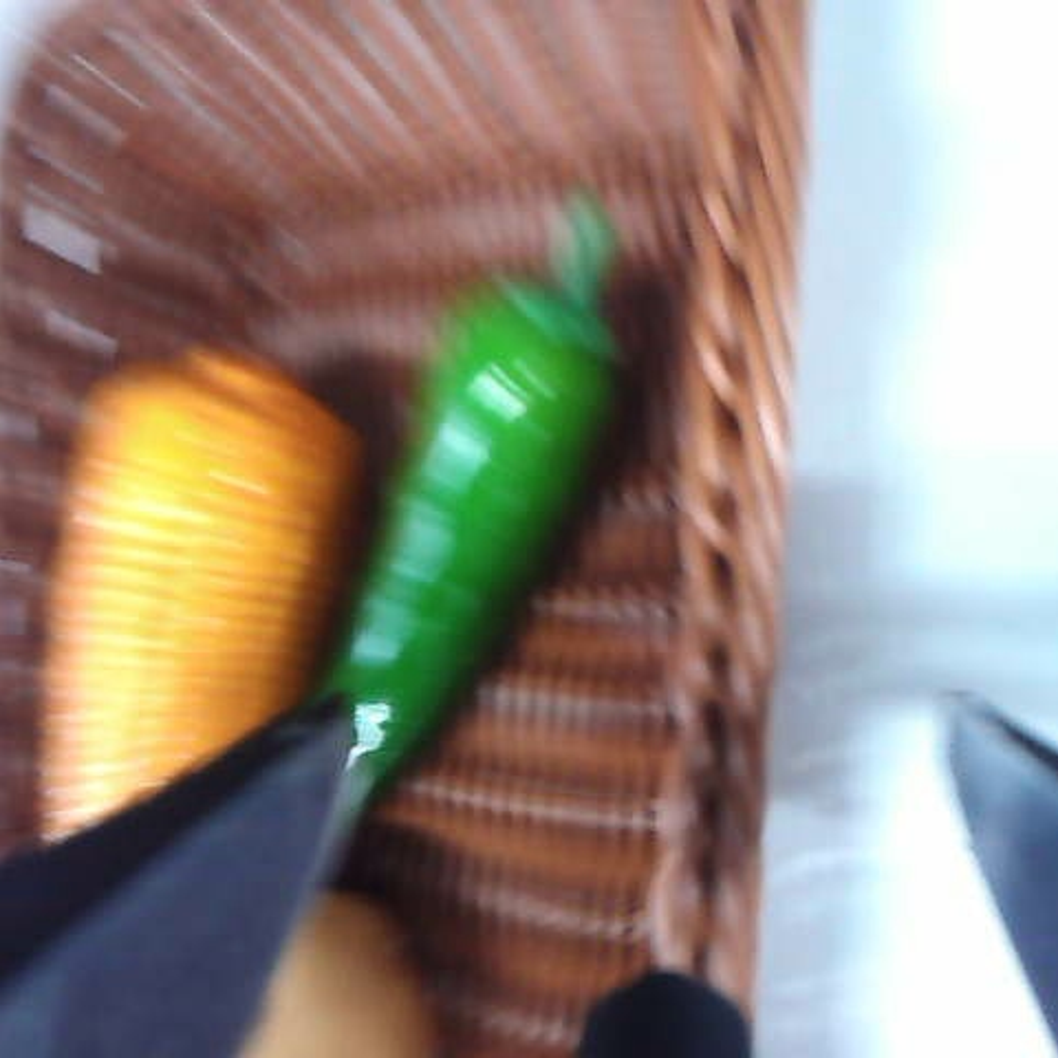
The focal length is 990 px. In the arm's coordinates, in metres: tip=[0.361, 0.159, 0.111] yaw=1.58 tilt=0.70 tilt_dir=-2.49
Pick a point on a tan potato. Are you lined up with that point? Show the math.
Tan potato: pixel (347, 997)
Where the gripper would land if lowered vertically: (847, 741)
Error right in the picture ≈ 0.016 m, after correcting for the viewing angle (in raw pixels, the point is left of the landing spot)
Error up in the picture ≈ -0.007 m
Picture right, in the arm's axes = (cos(yaw), sin(yaw)) = (cos(1.58), sin(1.58)) = (-0.009, 1.000)
Picture up, in the arm's axes = (-sin(yaw), cos(yaw)) = (-1.000, -0.009)
Move = error right × picture right + error up × picture up = 0.016 × (-0.009, 1.000) + (-0.007) × (-1.000, -0.009) = (0.007, 0.016) m
Target = tip + move = (0.361, 0.159) + (0.007, 0.016) = (0.368, 0.175) m
Length of the move = √(0.007² + 0.016²) = 0.017 m
Lined up (within 0.02 m)? 0.017 < 0.02, so yes
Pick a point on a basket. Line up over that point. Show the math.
Basket: pixel (276, 186)
Where the gripper would land if lowered vertically: (847, 741)
Error right in the picture ≈ -0.130 m
Error up in the picture ≈ 0.131 m
Picture right, in the arm's axes = (cos(yaw), sin(yaw)) = (cos(1.58), sin(1.58)) = (-0.009, 1.000)
Picture up, in the arm's axes = (-sin(yaw), cos(yaw)) = (-1.000, -0.009)
Move = error right × picture right + error up × picture up = -0.130 × (-0.009, 1.000) + 0.131 × (-1.000, -0.009) = (-0.130, -0.131) m
Target = tip + move = (0.361, 0.159) + (-0.130, -0.131) = (0.231, 0.028) m
Length of the move = √((-0.130)² + (-0.131)²) = 0.185 m
Lined up to begin with (within 0.02 m)? 0.185 ≥ 0.02, so no
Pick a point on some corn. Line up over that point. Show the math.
Corn: pixel (214, 479)
Where the gripper would land if lowered vertically: (847, 741)
Error right in the picture ≈ -0.108 m
Error up in the picture ≈ 0.050 m
Picture right, in the arm's axes = (cos(yaw), sin(yaw)) = (cos(1.58), sin(1.58)) = (-0.009, 1.000)
Picture up, in the arm's axes = (-sin(yaw), cos(yaw)) = (-1.000, -0.009)
Move = error right × picture right + error up × picture up = -0.108 × (-0.009, 1.000) + 0.050 × (-1.000, -0.009) = (-0.049, -0.108) m
Target = tip + move = (0.361, 0.159) + (-0.049, -0.108) = (0.312, 0.051) m
Length of the move = √((-0.049)² + (-0.108)²) = 0.119 m
Lined up to begin with (within 0.02 m)? 0.119 ≥ 0.02, so no
